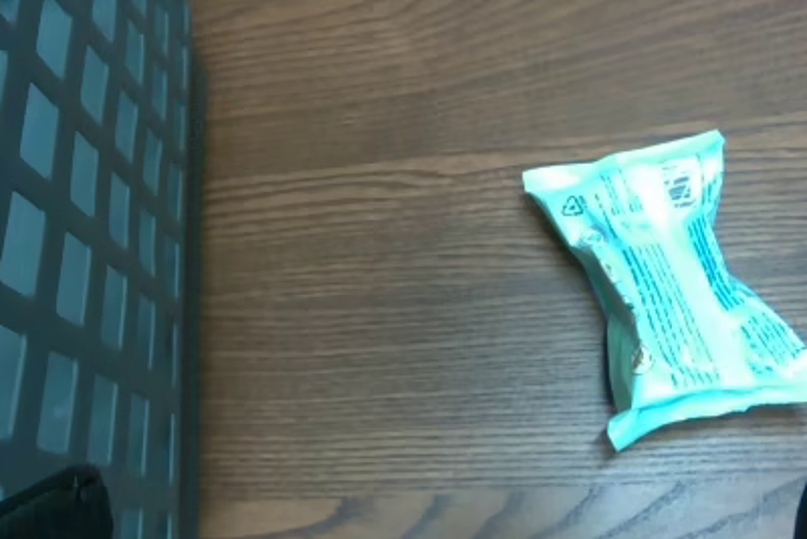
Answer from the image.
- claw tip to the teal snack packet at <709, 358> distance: 17.0 cm
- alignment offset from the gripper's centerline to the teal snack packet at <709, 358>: 9.7 cm to the right and 6.0 cm down
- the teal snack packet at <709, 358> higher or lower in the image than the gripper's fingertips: higher
